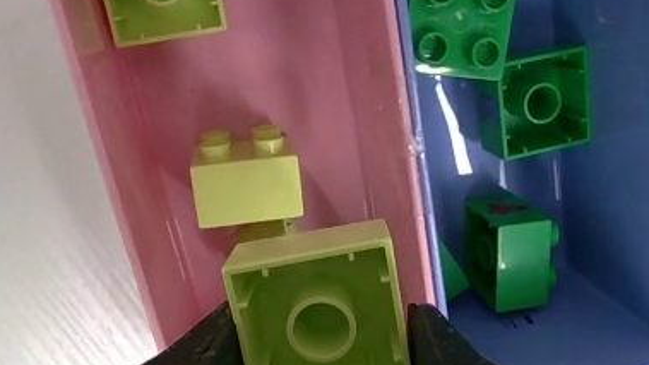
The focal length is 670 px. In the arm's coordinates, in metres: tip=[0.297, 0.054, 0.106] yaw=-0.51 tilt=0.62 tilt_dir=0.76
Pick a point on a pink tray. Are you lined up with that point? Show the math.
Pink tray: at (305, 59)
Going straight down, the gripper lands at: (328, 317)
Offset right in the image ≈ 0.008 m, ignoring height (the point only appears left of the landing spot because of the viewpoint)
Offset up in the image ≈ 0.053 m
Image right, in the arm's axes = (cos(yaw), sin(yaw)) = (cos(-0.51), sin(-0.51)) = (0.873, -0.488)
Image up, in the arm's axes = (-sin(yaw), cos(yaw)) = (0.488, 0.873)
Move = offset right · image right + offset up · image up = 0.008 · (0.873, -0.488) + 0.053 · (0.488, 0.873) = (0.033, 0.042) m
Target = tip + move = (0.297, 0.054) + (0.033, 0.042) = (0.330, 0.096) m
Length of the move = √(0.033² + 0.042²) = 0.053 m
Lined up (within 0.02 m)? 0.053 ≥ 0.02, so no
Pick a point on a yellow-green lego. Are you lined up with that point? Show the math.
Yellow-green lego: at (244, 182)
Going straight down, the gripper lands at: (328, 317)
Offset right in the image ≈ -0.014 m
Offset up in the image ≈ 0.019 m
Image right, in the arm's axes = (cos(yaw), sin(yaw)) = (cos(-0.51), sin(-0.51)) = (0.873, -0.488)
Image up, in the arm's axes = (-sin(yaw), cos(yaw)) = (0.488, 0.873)
Move = offset right · image right + offset up · image up = -0.014 · (0.873, -0.488) + 0.019 · (0.488, 0.873) = (-0.003, 0.023) m
Target = tip + move = (0.297, 0.054) + (-0.003, 0.023) = (0.294, 0.077) m
Length of the move = √((-0.003)² + 0.023²) = 0.023 m
Lined up (within 0.02 m)? 0.023 ≥ 0.02, so no
